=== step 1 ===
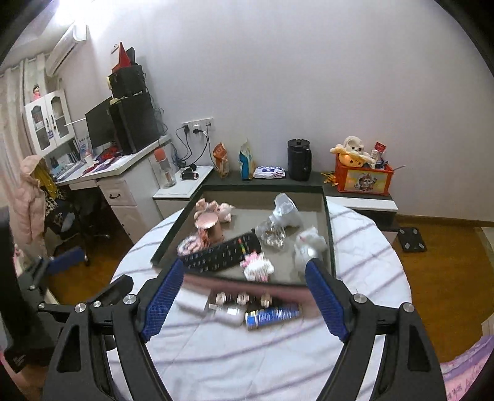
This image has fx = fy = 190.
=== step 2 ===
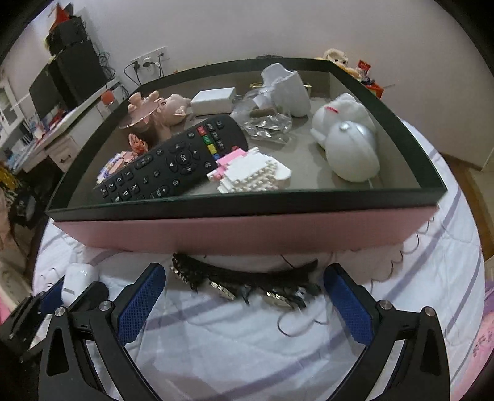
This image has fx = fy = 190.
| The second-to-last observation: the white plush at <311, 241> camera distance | 27.6 cm |
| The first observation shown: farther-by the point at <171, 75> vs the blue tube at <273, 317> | 73.7 cm |
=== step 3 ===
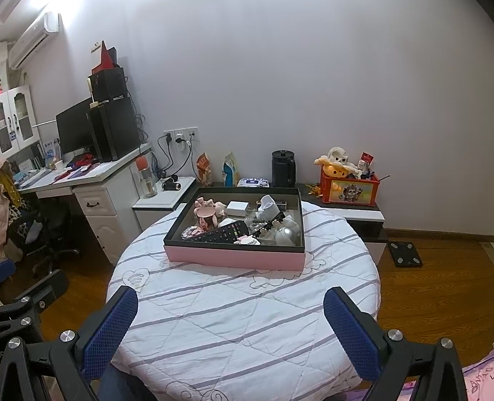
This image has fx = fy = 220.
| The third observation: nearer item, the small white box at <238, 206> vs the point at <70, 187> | The small white box at <238, 206> |
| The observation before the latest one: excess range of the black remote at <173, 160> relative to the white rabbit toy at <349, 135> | 3.6 cm |
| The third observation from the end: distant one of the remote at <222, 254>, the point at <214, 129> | The point at <214, 129> |
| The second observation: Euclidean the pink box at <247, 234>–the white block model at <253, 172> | 3.8 cm |
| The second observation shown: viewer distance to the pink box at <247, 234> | 9.0 cm |
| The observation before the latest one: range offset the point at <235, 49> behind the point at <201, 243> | 60.8 cm |
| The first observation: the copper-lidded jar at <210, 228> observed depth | 33.1 cm |
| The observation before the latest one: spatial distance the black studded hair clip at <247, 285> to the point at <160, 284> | 5.3 cm |
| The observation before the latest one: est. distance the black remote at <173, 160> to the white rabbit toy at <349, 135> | 12.7 cm |
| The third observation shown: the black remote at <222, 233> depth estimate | 47.8 cm |
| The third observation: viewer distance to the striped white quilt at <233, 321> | 31.6 cm |
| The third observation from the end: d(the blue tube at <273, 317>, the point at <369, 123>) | 117.5 cm |
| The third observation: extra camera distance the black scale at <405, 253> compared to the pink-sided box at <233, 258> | 88.0 cm |
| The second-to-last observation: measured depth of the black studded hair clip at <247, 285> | 10.6 cm |
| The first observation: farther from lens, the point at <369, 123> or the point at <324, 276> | The point at <369, 123> |
